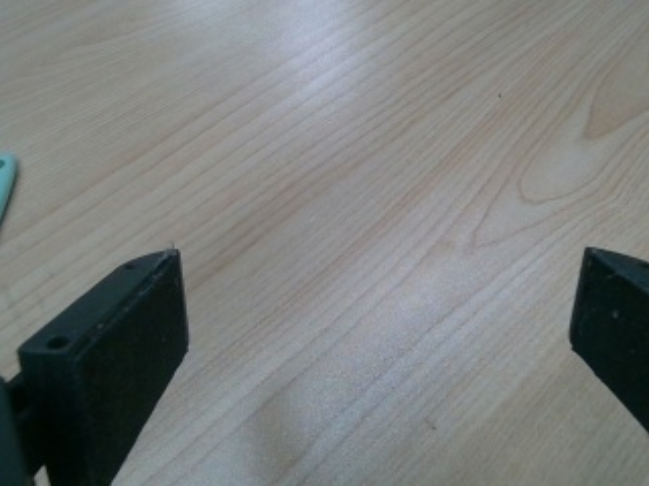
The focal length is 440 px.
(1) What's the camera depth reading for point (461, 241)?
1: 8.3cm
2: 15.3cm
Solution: 2: 15.3cm
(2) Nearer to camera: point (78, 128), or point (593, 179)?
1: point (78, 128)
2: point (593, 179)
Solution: 2: point (593, 179)
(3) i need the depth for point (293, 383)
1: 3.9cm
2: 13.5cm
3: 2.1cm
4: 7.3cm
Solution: 2: 13.5cm
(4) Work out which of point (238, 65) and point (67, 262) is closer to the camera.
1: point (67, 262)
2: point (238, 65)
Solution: 1: point (67, 262)
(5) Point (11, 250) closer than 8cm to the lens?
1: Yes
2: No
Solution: 2: No
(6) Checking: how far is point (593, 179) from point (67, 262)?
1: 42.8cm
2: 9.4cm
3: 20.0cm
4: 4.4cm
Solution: 3: 20.0cm
